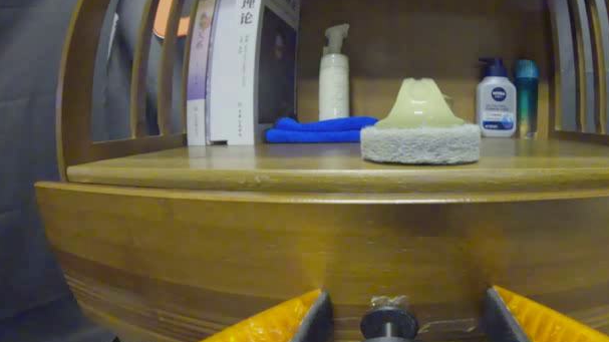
### Determine the distance from the drawer at 398,259 to the folded blue cloth at 319,128. In millimeters, please. Return JSON.
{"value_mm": 251}

### Determine the distance from the white spray bottle at 333,75 to the white pump bottle at 497,97. In millimeters, please. Return JSON.
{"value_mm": 241}

### Determine the distance from pixel 276,219 to pixel 165,123. In millimeters, please. Return JSON.
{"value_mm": 287}

### Determine the distance from pixel 407,122 to the scrubber at 420,126. In millimeters, please. Return JSON.
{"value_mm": 8}

### Determine the distance from pixel 452,179 to pixel 476,207. In millimeters, please. Return JSON.
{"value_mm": 20}

